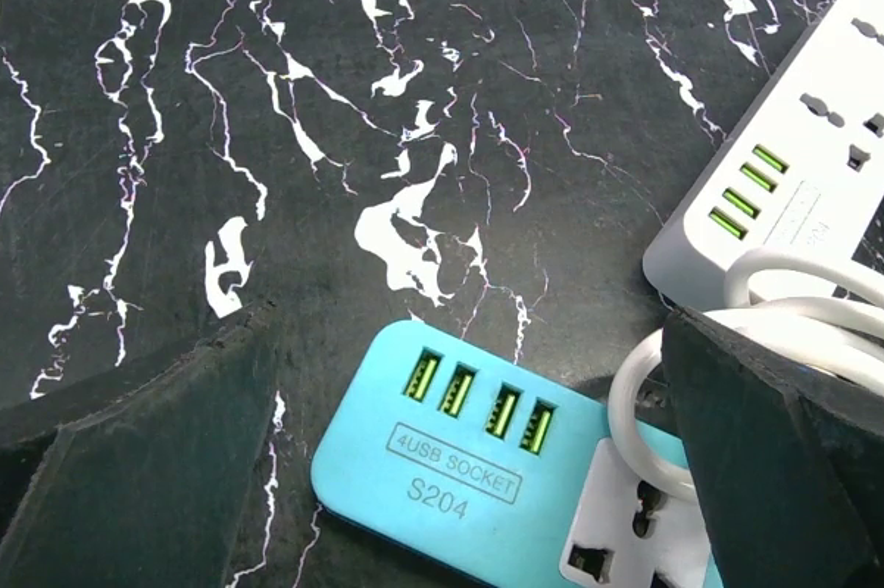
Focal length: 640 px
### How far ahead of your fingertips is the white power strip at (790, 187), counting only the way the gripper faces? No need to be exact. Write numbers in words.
fifty-nine millimetres

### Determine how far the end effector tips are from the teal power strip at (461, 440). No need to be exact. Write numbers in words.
thirty millimetres

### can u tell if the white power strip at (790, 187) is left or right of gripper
right

